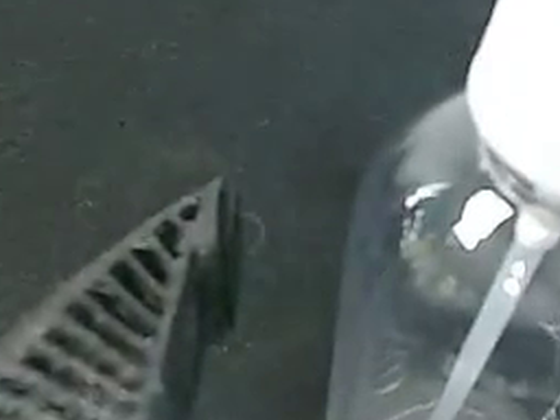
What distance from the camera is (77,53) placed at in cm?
22.6

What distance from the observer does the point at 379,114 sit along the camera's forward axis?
214 mm

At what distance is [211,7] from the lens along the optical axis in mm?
234

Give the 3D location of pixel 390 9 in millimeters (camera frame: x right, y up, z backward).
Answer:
(26, 48, -233)

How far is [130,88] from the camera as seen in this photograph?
219mm

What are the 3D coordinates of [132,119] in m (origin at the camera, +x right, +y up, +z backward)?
(-0.032, 0.020, -0.215)

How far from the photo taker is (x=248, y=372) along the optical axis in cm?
18.2

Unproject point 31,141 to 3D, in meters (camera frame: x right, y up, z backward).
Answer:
(-0.052, 0.015, -0.212)

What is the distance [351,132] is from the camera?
0.211 metres

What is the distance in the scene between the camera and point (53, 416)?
0.316ft

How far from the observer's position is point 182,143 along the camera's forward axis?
21.0cm

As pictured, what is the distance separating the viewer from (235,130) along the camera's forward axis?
0.212m
